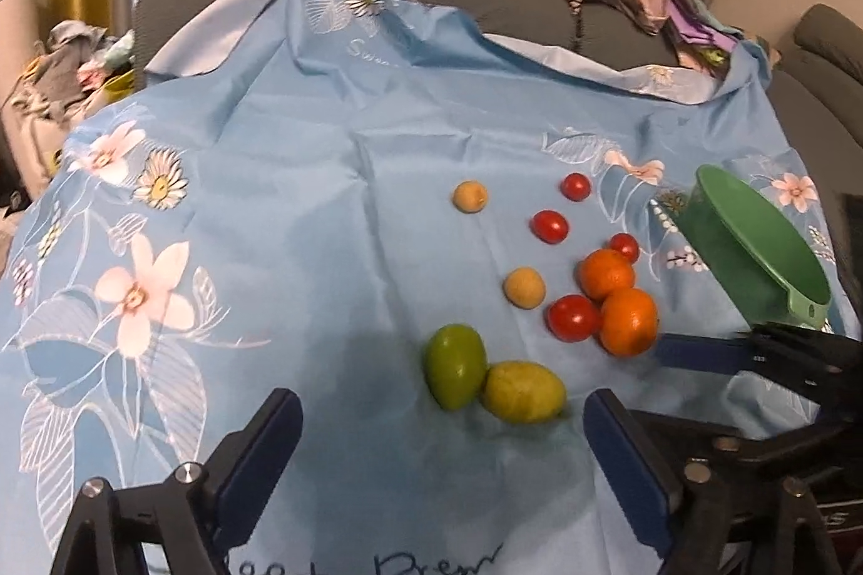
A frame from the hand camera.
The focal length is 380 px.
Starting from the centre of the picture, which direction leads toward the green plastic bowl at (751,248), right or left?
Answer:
right
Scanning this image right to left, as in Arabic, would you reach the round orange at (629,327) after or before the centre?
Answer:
before
